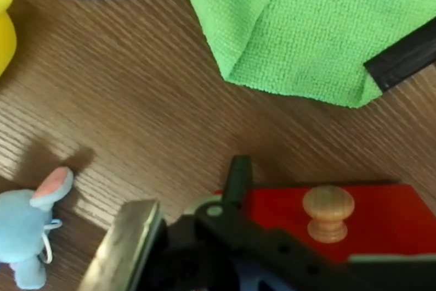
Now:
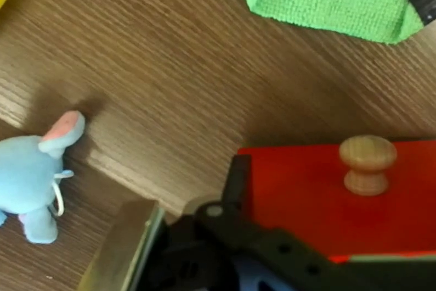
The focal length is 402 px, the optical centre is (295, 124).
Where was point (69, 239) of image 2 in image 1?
[58, 281]
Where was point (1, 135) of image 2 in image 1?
out of view
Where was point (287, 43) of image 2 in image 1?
[259, 106]
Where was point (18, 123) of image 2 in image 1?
[11, 177]
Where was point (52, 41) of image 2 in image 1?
[45, 105]
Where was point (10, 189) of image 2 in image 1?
[2, 241]
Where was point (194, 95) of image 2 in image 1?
[175, 152]
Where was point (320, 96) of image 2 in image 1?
[290, 152]
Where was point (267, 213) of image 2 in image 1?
hidden
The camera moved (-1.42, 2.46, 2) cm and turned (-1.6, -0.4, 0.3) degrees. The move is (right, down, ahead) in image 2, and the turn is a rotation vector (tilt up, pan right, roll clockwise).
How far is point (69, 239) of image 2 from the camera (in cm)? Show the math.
Same point in image 1: (58, 281)
Lens distortion: small
Corrected for the turn = (58, 281) rotated by (1.6, 0.4, -0.3) degrees = (65, 269)
Shift in y = 269 - 239 = 30 px
Pixels from centre = 269 - 124 = 145 px
Depth = (focal length × move down - pixels from centre × move ahead) / shift = (402 × 2.46 - 145 × 2) / 30 = (988.92 - 290) / 30 = 698.92 / 30 = 23.3 cm
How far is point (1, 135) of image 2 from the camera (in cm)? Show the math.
Same point in image 1: out of view, so can't triangulate
Estimated depth ≈ 21.3 cm
